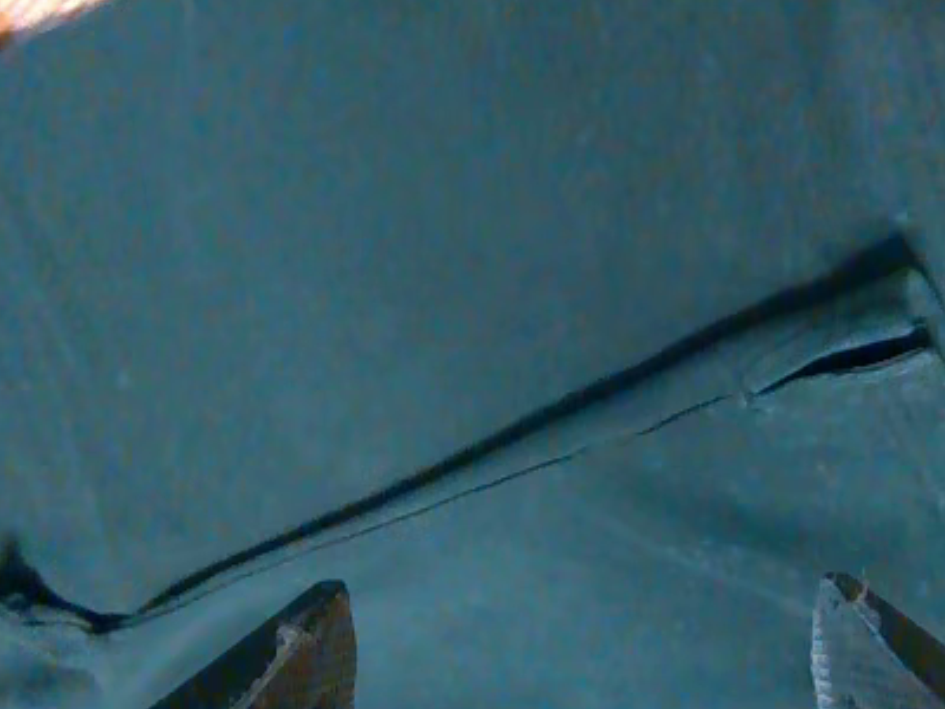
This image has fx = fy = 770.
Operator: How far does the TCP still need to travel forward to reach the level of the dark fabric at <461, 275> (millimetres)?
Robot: 170 mm.
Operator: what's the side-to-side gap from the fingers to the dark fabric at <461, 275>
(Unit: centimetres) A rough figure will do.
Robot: Maybe 4 cm left.
